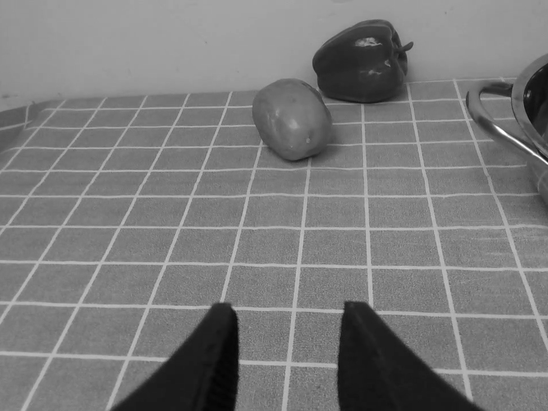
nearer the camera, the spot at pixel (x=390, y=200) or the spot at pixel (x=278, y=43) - The spot at pixel (x=390, y=200).
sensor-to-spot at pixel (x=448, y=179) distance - 0.401 m.
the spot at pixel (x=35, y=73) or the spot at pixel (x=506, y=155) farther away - The spot at pixel (x=35, y=73).
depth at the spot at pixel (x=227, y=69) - 0.556 m.
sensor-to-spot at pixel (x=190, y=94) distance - 0.563 m.
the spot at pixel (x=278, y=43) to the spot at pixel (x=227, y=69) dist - 0.062 m.
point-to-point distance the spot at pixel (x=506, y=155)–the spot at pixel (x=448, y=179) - 0.060 m.
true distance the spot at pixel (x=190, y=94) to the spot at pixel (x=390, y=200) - 0.277 m.
